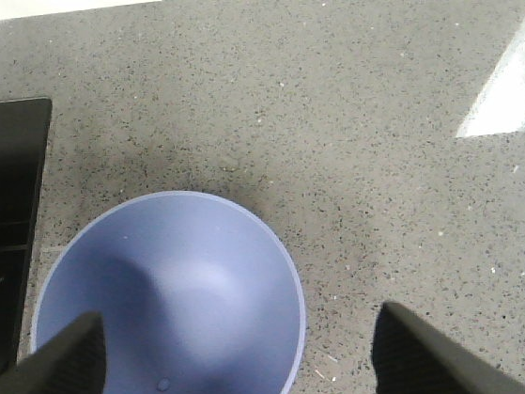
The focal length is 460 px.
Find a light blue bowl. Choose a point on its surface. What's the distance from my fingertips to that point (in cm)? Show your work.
Where the fingertips would meet: at (244, 341), depth ≈ 11.7 cm
Light blue bowl: at (193, 286), depth ≈ 31.8 cm
Ahead = object depth - fingertip depth = 31.8 - 11.7 = 20.1 cm
Right of the fingertips ≈ -3.4 cm
Down from the fingertips ≈ 1.7 cm
Distance = √(ahead² + right² + down²) = √(20.1² + (-3.4)² + 1.7²) = 20.5 cm
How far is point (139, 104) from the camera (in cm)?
40.3
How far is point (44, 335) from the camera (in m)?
0.255
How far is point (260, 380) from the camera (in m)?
0.261
